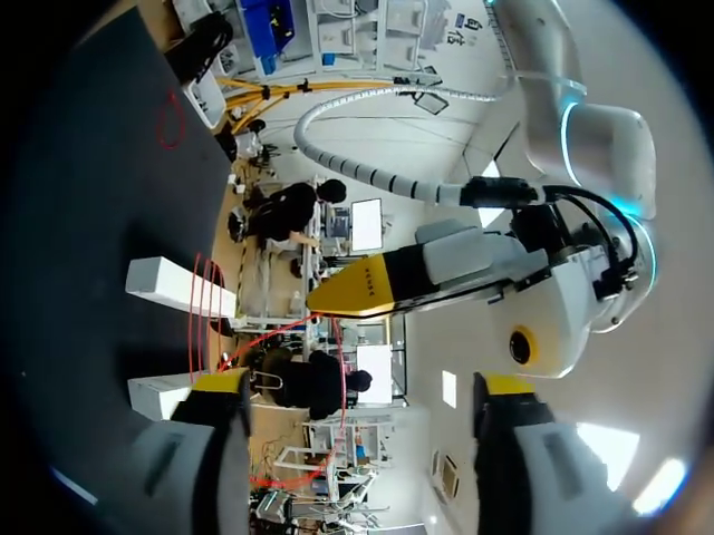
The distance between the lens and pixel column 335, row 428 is 3.96 meters.
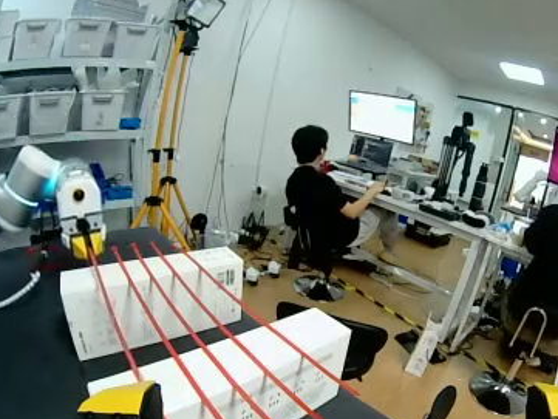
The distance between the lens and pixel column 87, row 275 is 0.38 meters.
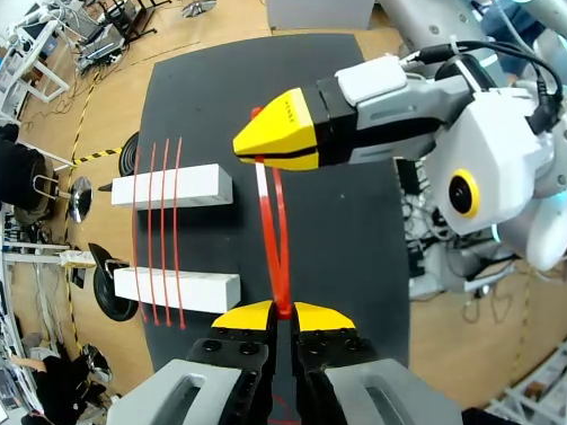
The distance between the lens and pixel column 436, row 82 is 0.09 meters.
